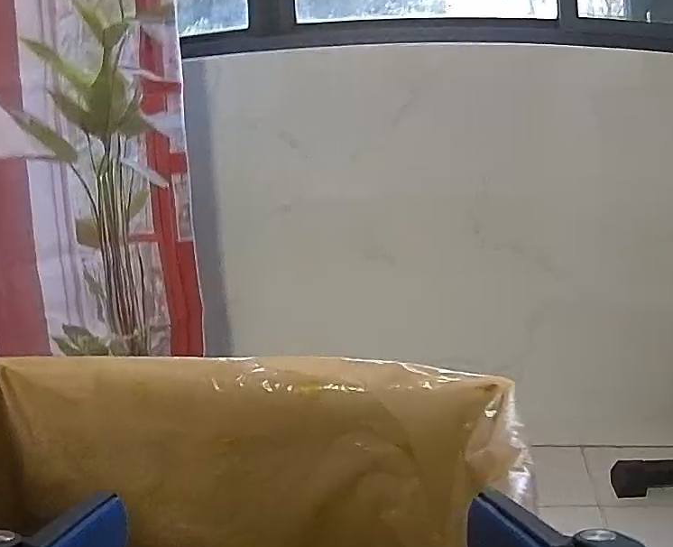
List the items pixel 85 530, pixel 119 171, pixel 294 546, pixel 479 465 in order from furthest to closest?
pixel 119 171 > pixel 294 546 > pixel 479 465 > pixel 85 530

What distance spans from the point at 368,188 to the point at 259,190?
262mm

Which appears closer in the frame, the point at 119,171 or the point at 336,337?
the point at 119,171

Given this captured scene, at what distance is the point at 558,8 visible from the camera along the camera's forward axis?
1.51m

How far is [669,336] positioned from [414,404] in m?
1.45

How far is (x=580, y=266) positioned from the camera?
1520 millimetres

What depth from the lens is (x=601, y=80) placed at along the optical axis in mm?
1419

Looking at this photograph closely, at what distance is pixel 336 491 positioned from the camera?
31.0 cm

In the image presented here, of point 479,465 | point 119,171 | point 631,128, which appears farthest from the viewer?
point 631,128

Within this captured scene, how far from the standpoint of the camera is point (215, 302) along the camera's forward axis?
1.68 metres

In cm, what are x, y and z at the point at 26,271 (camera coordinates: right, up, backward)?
(-55.6, 1.2, -112.4)

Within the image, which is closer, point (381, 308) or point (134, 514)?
point (134, 514)

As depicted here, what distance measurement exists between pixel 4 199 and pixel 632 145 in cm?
132.3

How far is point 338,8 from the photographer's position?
1626mm

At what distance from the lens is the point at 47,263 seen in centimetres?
116.1

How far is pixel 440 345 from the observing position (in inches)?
63.86

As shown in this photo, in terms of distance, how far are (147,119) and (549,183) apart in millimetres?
896

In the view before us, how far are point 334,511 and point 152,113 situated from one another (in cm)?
116.6

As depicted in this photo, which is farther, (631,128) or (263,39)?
(263,39)

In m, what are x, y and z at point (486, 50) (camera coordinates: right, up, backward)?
(0.344, 0.509, -1.453)

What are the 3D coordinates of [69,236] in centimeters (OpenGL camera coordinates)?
(-49.9, 7.5, -119.3)

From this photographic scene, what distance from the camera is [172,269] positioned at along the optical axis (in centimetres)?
140.2

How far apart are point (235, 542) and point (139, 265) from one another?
107.6cm
